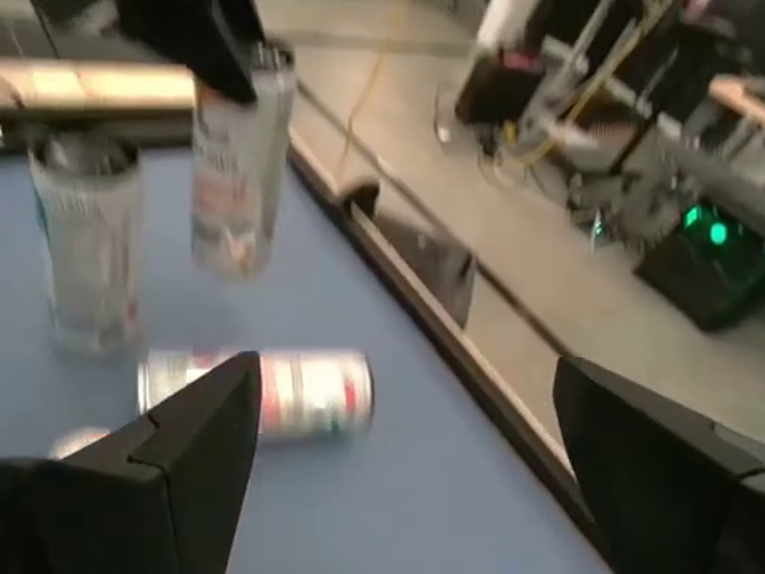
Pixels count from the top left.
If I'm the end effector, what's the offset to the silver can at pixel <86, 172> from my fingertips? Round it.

Left: 0.17 metres; up: 0.02 metres; forward: 0.19 metres.

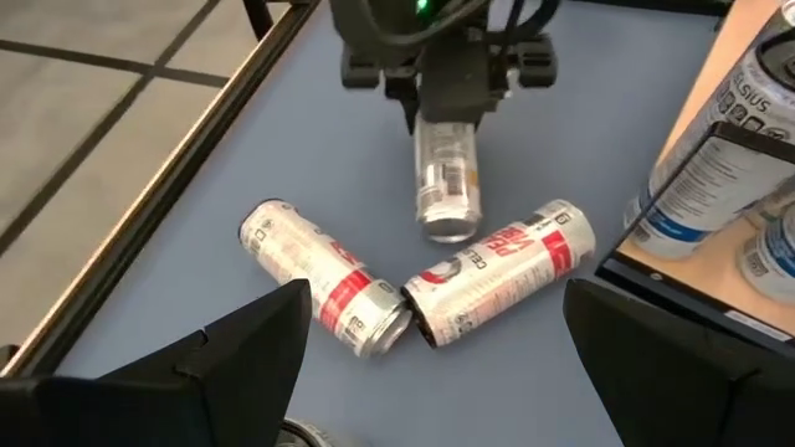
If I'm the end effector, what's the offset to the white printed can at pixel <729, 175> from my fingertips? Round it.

Right: 0.17 metres; up: 0.01 metres; forward: 0.12 metres.

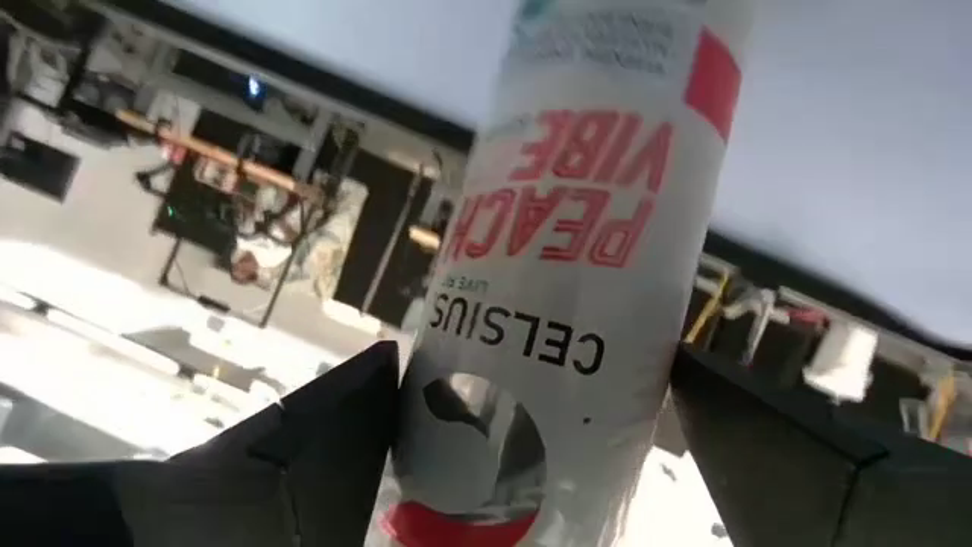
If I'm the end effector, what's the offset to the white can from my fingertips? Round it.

Right: 0.00 metres; up: 0.02 metres; back: 0.01 metres.

